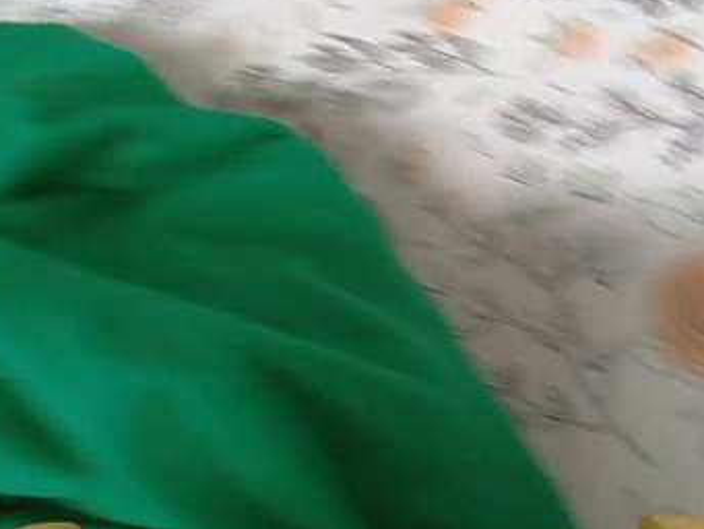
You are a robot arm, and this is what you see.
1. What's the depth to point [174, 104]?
It's roughly 9.7 inches from the lens.
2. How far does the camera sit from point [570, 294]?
9.4 inches from the camera.
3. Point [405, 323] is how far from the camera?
7.8 inches or so.
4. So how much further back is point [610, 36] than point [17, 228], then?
It's 2.6 inches deeper.
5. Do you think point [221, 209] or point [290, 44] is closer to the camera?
Point [221, 209], I think.
